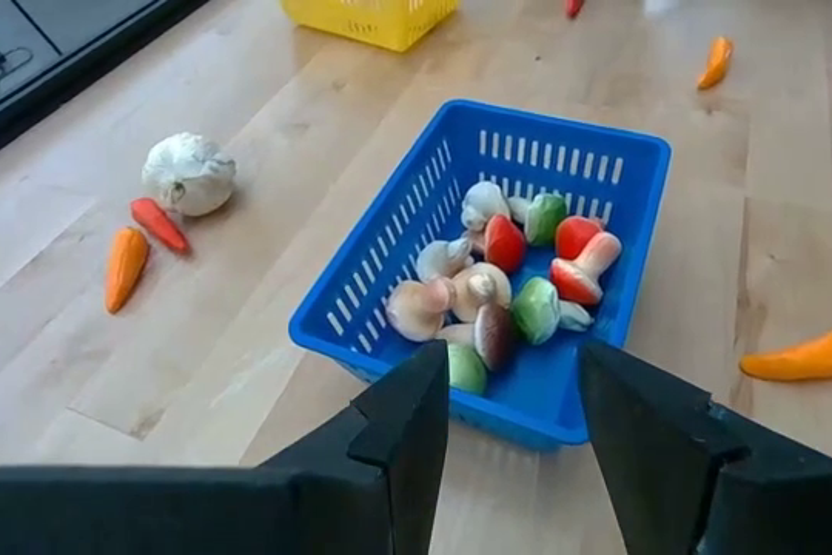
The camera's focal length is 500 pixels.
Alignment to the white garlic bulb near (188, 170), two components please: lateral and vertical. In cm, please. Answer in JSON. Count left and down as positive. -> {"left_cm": 16.3, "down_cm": -2.0}
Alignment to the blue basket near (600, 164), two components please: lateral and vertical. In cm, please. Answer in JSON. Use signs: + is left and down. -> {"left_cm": -5.6, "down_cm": -2.6}
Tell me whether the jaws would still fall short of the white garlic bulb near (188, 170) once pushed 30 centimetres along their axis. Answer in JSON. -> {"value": false}
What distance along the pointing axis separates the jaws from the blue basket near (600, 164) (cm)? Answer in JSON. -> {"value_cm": 15.4}
